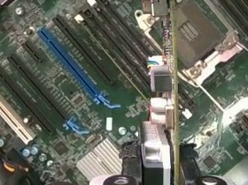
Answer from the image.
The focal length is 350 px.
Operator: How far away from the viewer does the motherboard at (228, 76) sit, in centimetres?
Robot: 36.4 centimetres.
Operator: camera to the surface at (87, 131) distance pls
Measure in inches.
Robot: 14.5 inches.
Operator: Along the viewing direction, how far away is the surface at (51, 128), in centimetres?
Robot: 36.8 centimetres.
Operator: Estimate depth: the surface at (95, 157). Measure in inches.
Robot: 14.6 inches.
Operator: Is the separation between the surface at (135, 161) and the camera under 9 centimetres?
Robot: No.
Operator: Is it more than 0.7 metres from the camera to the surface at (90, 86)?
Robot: No.
